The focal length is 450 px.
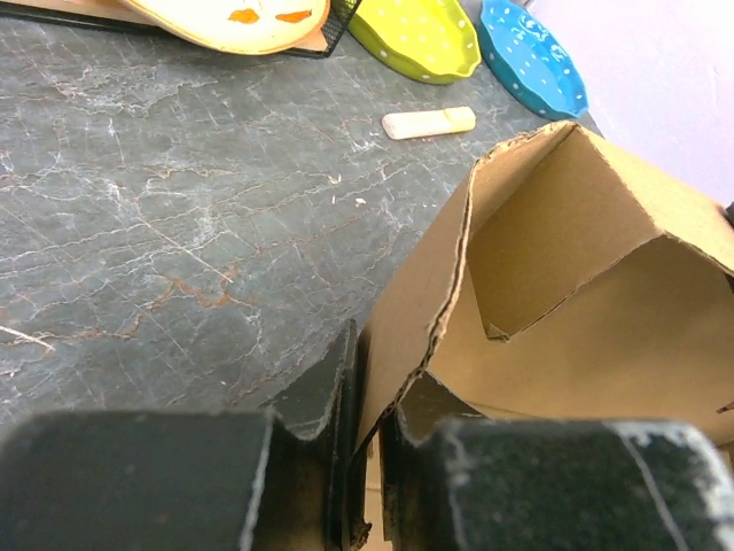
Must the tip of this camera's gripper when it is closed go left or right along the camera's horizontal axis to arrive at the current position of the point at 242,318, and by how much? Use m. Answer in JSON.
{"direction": "left", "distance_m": 0.070}

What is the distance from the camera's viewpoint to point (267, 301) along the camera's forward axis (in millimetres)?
259

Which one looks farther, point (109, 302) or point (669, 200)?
point (109, 302)

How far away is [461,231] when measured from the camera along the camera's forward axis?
100 millimetres

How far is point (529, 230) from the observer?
15.6 centimetres

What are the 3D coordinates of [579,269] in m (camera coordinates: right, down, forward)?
(0.063, -0.002, 0.137)

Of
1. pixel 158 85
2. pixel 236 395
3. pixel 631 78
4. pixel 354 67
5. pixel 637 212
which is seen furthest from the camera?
pixel 631 78

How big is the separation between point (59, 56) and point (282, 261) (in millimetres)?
170

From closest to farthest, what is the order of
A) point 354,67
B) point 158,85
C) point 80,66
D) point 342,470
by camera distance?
point 342,470, point 80,66, point 158,85, point 354,67

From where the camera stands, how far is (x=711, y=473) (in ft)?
0.10

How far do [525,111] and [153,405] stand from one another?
0.52m

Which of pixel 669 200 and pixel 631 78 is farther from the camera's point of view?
pixel 631 78

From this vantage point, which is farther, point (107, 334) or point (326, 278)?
point (326, 278)

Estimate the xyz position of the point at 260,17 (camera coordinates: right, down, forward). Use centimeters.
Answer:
(-8.1, -18.5, 31.9)

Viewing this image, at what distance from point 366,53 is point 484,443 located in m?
0.45

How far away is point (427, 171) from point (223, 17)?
193mm

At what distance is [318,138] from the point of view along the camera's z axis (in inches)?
13.27

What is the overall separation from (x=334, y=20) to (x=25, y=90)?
0.743 feet

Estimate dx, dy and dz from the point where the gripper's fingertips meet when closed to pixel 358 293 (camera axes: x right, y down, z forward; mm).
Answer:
(-8, -8, 147)

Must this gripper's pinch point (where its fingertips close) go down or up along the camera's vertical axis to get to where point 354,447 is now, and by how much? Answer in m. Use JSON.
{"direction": "down", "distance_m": 0.017}

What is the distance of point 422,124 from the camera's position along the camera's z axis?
1.308ft

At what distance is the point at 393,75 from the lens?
1.406 ft

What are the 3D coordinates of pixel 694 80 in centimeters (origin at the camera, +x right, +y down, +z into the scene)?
(42.7, -26.1, 59.3)

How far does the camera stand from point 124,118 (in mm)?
259

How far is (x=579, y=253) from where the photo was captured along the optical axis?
13.7cm

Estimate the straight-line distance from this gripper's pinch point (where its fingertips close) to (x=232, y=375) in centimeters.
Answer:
11.3

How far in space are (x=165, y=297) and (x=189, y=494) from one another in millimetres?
220
